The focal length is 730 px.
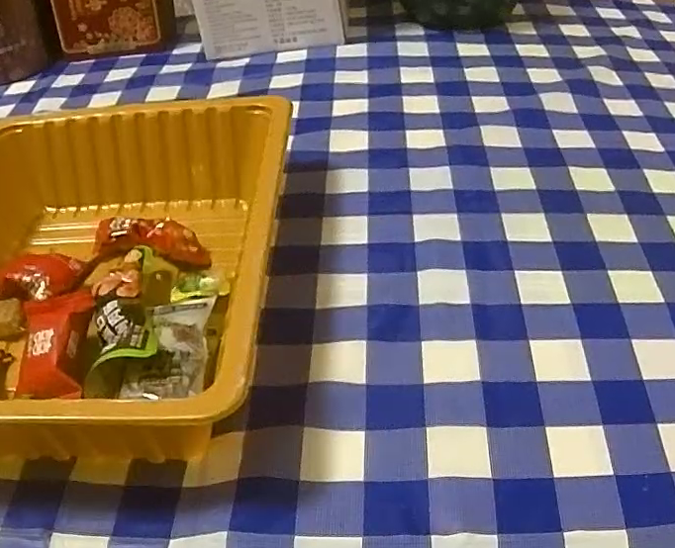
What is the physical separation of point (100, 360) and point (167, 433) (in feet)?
0.179

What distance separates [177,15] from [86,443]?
608 millimetres

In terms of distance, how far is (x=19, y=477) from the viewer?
12.74 inches

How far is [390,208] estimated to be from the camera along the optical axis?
471mm

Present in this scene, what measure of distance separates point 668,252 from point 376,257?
7.06 inches

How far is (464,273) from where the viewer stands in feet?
1.365

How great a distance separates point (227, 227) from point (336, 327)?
126 mm

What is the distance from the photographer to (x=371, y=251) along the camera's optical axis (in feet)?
1.431

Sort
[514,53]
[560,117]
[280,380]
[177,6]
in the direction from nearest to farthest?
[280,380] → [560,117] → [514,53] → [177,6]

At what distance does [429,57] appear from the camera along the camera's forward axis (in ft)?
2.131

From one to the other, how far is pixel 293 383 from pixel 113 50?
506mm

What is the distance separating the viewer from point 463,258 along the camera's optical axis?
42.7 cm

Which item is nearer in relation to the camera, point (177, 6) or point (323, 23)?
point (323, 23)

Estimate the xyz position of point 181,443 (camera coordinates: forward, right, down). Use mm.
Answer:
(314, -68, 74)

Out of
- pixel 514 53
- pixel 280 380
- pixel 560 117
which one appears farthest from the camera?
pixel 514 53

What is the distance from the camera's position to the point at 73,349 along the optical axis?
1.171 feet

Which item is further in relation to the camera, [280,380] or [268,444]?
[280,380]

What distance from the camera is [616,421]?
0.325 meters

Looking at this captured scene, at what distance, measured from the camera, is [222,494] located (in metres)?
0.309

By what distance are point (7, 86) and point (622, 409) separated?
655mm

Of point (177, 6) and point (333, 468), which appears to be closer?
point (333, 468)

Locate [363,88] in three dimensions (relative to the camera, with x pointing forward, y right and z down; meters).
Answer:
(0.608, 0.023, -0.156)

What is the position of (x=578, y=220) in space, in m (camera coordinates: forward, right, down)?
(0.450, 0.151, -0.037)
